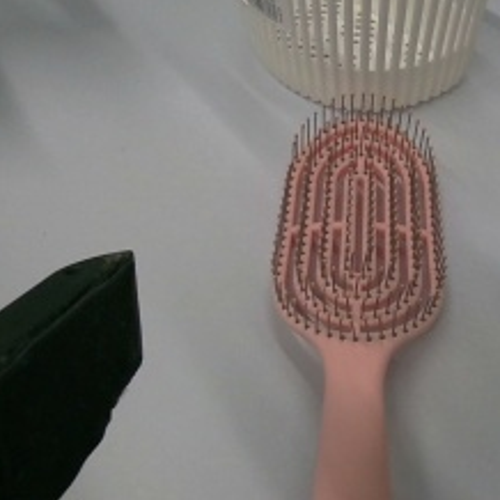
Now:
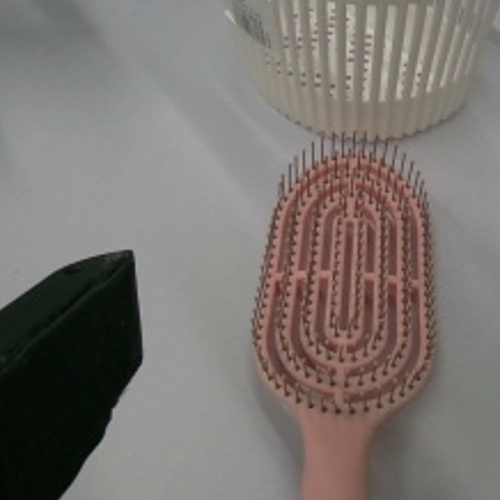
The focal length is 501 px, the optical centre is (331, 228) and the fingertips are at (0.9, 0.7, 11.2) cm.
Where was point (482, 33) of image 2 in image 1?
[478, 9]
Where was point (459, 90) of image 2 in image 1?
[459, 62]
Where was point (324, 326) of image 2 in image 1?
[339, 270]
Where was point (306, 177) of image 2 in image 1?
[317, 140]
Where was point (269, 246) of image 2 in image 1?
[284, 204]
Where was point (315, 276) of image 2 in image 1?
[329, 227]
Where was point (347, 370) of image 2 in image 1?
[362, 305]
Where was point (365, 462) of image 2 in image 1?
[383, 387]
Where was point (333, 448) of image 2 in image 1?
[352, 372]
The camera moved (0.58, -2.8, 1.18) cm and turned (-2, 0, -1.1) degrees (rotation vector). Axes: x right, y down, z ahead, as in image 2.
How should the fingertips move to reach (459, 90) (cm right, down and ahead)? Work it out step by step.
Match in image 1: (459, 62)
Lens distortion: small
With the camera's turn undone = (459, 62) rotated by (2, 0, 1.1) degrees = (464, 45)
Disparity in y = 45 − 90 = -45 px
Pixels from centre = 45 − 228 = -183 px
Depth = (focal length × move down − pixels from centre × move ahead) ÷ disparity = (501 × (-2.8) − (-183) × 1.18) ÷ (-45) = (-1402.8 − (-215.94)) ÷ (-45) = -1186.86 ÷ (-45) = 26.4 cm
Right of the camera = (x − centre x) × depth ÷ focal length = (459 − 331) × 26.4 ÷ 501 = 6.7 cm
Down from the camera = (y − centre y) × depth ÷ focal length = (90 − 228) × 26.4 ÷ 501 = -7.3 cm
From the fingertips = (right, down, depth) − fingertips = (6.7, -7.3, 26.4) − (0.9, 0.7, 11.2) = (5.8, -8.0, 15.2) cm
Would the fingertips close on that exact spot? no
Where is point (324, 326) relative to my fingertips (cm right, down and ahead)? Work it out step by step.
Match in image 1: (339, 270)
Lens distortion: small
With the camera's turn undone = (339, 270) rotated by (2, 0, 1.1) degrees = (338, 253)
Disparity in y = 253 − 326 = -73 px
Pixels from centre = 253 − 228 = 25 px
Depth = (focal length × move down − pixels from centre × move ahead) ÷ disparity = (501 × (-2.8) − 25 × 1.18) ÷ (-73) = (-1402.8 − 29.5) ÷ (-73) = -1432.3 ÷ (-73) = 19.6 cm
Right of the camera = (x − centre x) × depth ÷ focal length = (324 − 331) × 19.6 ÷ 501 = -0.3 cm
Down from the camera = (y − centre y) × depth ÷ focal length = (326 − 228) × 19.6 ÷ 501 = 3.8 cm
From the fingertips = (right, down, depth) − fingertips = (-0.3, 3.8, 19.6) − (0.9, 0.7, 11.2) = (-1.2, 3.1, 8.4) cm
Would the fingertips close on that exact spot? no
